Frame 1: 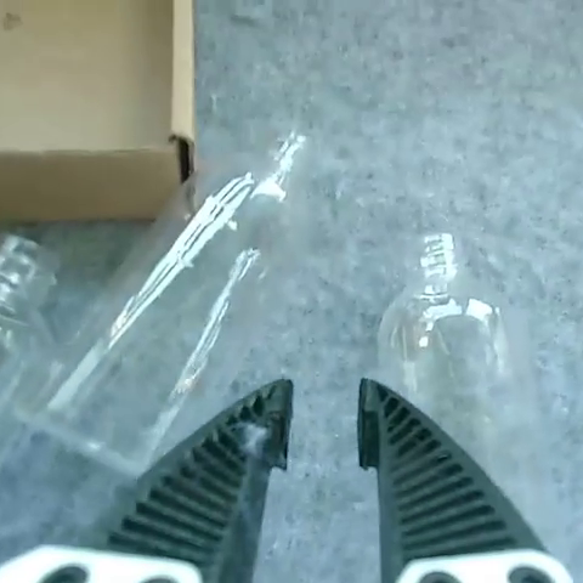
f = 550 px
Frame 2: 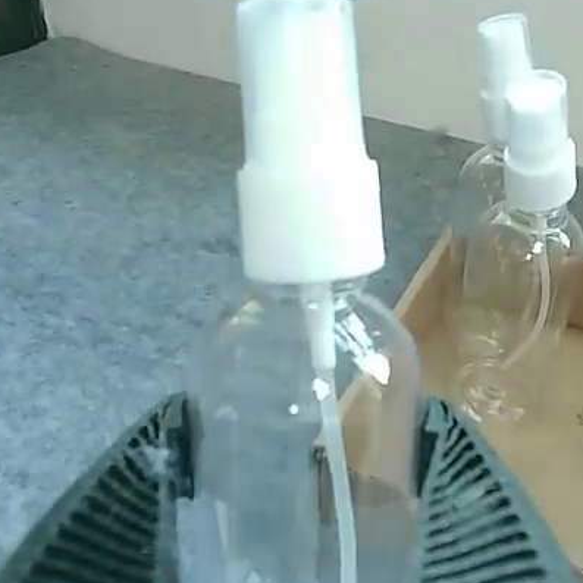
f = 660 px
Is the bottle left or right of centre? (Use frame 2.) right
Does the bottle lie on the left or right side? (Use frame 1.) left
